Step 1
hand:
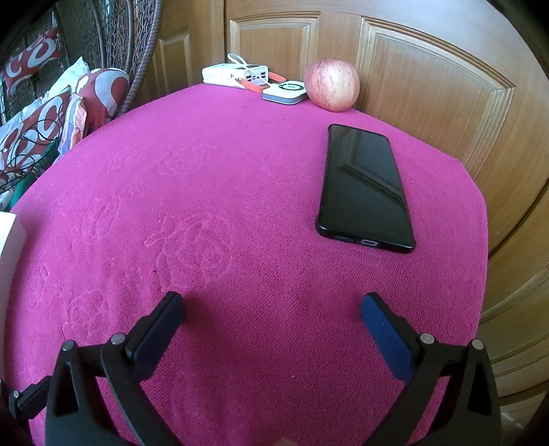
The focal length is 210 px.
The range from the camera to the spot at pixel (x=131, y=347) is 5.7 cm.
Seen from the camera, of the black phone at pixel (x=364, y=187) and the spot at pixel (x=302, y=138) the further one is the spot at pixel (x=302, y=138).
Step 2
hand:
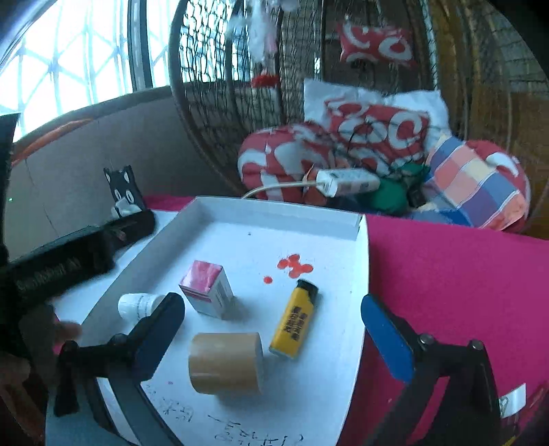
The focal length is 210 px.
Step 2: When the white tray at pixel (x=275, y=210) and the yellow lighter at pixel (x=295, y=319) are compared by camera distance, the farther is the white tray.
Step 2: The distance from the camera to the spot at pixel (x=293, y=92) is 65.4 cm.
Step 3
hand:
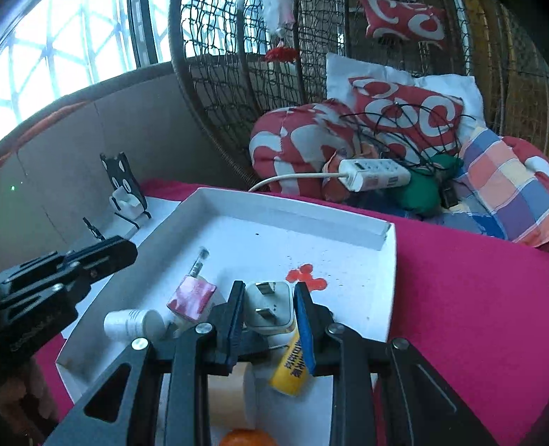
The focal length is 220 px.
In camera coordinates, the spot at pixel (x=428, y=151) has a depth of 46.3 cm.
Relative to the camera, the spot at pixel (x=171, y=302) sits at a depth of 14.7 cm.
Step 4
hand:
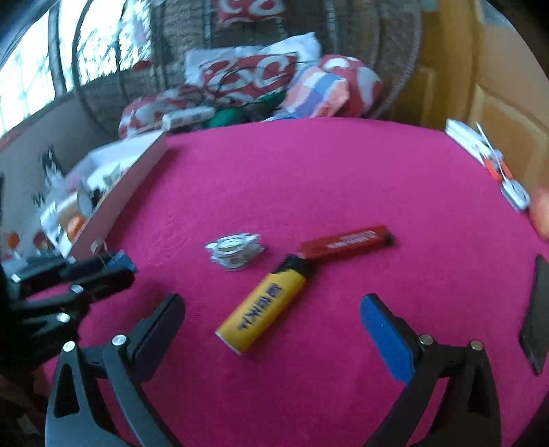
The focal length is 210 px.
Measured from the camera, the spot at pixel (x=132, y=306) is 14.6 cm away.
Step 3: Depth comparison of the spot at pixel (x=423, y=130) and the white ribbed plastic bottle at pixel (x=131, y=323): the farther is the spot at pixel (x=423, y=130).
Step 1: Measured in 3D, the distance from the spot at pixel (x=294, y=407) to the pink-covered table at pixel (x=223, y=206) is 14.0 cm.
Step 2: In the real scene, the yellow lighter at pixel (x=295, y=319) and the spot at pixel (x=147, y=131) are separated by 56.3 cm, point to point.
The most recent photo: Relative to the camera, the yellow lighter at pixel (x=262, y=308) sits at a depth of 12.8 cm.
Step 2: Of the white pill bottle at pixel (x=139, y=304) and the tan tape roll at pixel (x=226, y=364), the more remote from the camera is the white pill bottle.
